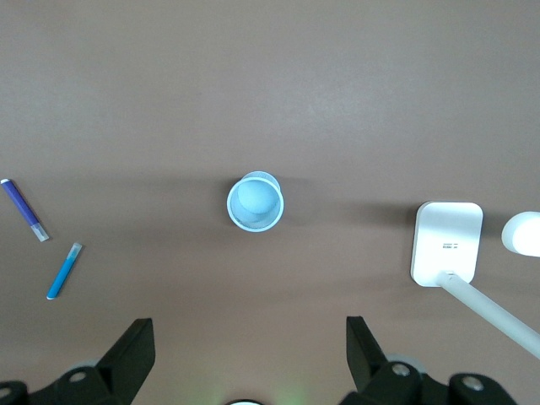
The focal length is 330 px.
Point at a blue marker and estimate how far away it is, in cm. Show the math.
Position in the image: (8, 185)
Opposite edges: (4, 179), (45, 239)
Size in pixels = sqrt((45 - 4)**2 + (239 - 179)**2) = 73 px
True size ~ 13.2 cm
Depth = focal length * true size / size in pixels = 330 * 13.2 / 73 = 59.7 cm
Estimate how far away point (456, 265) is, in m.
0.61
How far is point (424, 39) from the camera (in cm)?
54.8
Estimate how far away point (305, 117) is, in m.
0.58
